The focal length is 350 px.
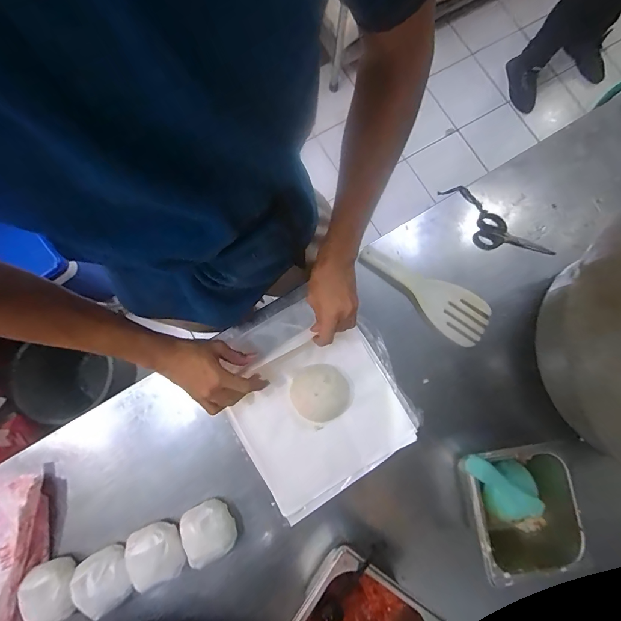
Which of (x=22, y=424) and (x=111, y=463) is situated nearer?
(x=111, y=463)

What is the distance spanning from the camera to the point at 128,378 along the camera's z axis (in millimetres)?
1152

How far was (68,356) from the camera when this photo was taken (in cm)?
134.0

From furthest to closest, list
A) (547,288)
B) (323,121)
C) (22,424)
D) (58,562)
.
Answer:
(22,424) → (547,288) → (58,562) → (323,121)

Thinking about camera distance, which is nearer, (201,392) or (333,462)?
(201,392)

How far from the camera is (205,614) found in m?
0.575

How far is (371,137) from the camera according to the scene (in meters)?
0.417

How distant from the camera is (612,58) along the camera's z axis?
196.3cm

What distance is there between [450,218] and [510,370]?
31.4cm

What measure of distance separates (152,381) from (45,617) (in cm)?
34.7

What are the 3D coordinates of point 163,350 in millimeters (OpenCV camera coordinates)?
(-195, 52, 464)

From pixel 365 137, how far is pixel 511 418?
56.9 centimetres

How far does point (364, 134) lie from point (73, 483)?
675 mm

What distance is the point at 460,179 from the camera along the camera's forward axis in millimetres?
1785

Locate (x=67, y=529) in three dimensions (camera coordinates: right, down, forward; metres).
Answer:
(-0.374, 0.336, 0.538)

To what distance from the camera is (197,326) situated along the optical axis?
0.586m

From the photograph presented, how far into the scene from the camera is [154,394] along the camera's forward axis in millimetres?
656

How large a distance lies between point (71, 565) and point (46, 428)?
0.815 m

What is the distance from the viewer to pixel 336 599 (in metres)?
0.539

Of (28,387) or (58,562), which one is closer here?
(58,562)

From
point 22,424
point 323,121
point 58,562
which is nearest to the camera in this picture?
point 323,121

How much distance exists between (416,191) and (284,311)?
4.398ft

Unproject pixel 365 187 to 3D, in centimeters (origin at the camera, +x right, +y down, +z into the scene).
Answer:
(7.1, -15.8, 45.0)
